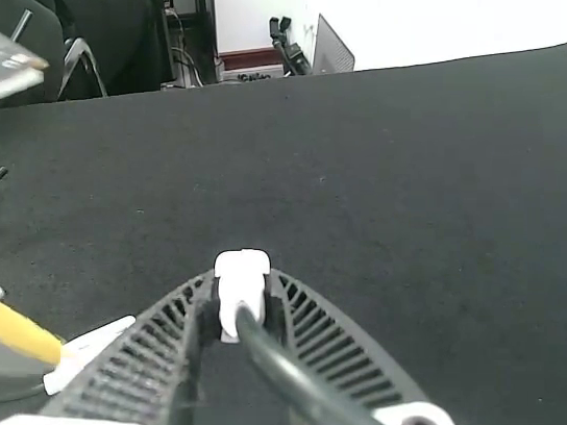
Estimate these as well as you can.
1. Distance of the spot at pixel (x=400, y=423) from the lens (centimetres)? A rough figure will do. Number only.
8
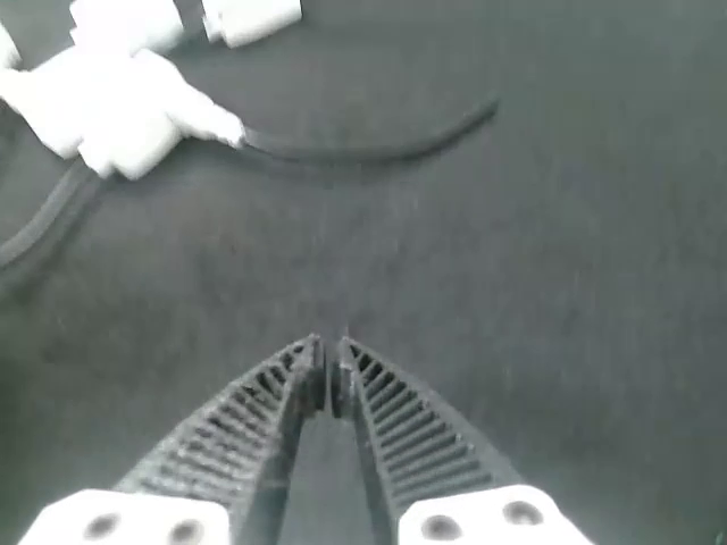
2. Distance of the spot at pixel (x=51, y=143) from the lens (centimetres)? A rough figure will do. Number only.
24
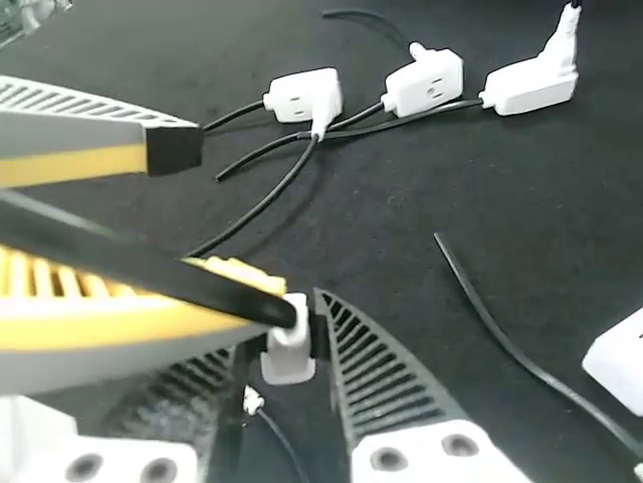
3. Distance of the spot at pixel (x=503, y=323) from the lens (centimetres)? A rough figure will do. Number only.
22
